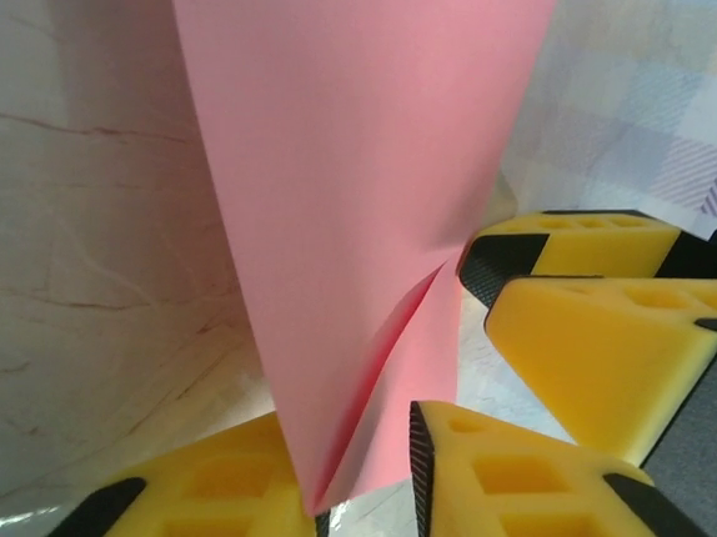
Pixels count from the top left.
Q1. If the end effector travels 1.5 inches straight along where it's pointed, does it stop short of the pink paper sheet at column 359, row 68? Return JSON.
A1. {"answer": false}

